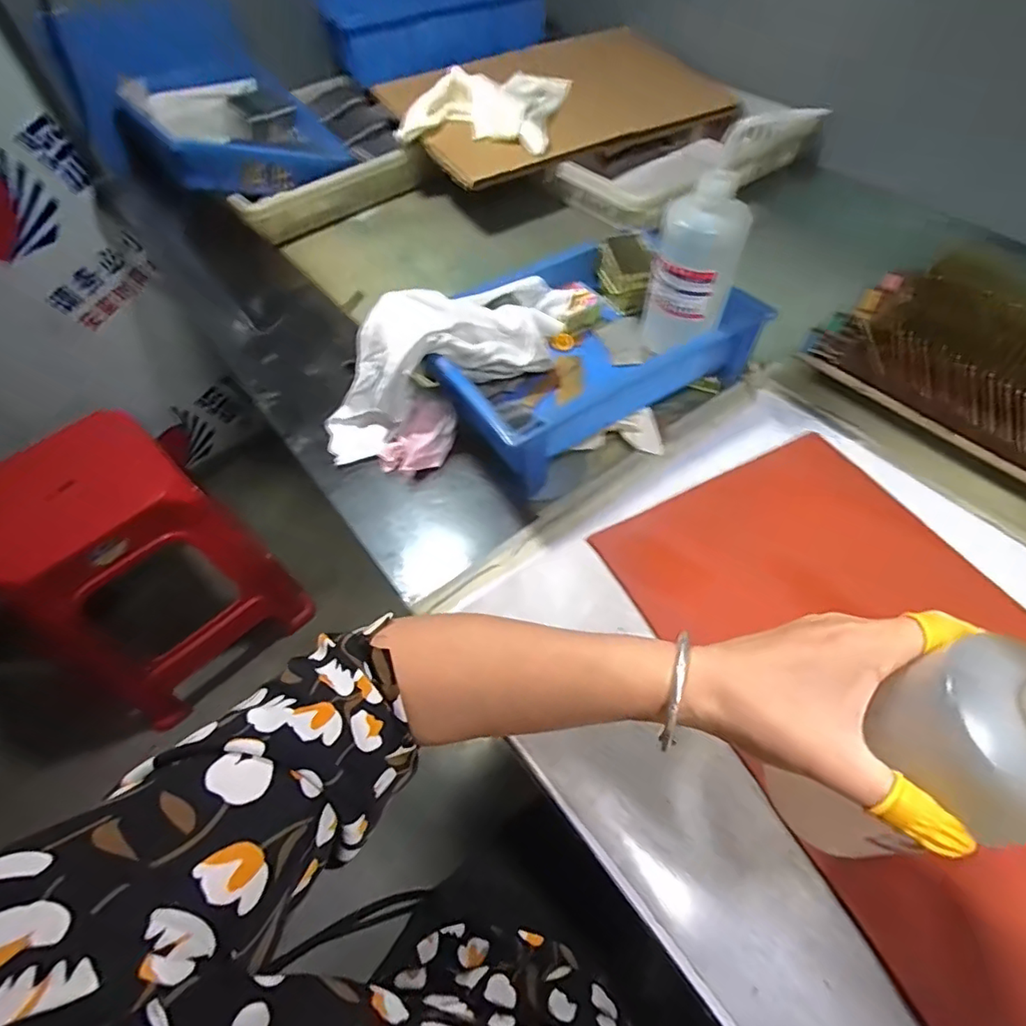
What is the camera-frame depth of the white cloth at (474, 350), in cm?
54.2
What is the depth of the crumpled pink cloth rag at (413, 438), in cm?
54.9
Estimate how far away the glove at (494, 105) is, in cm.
81.1
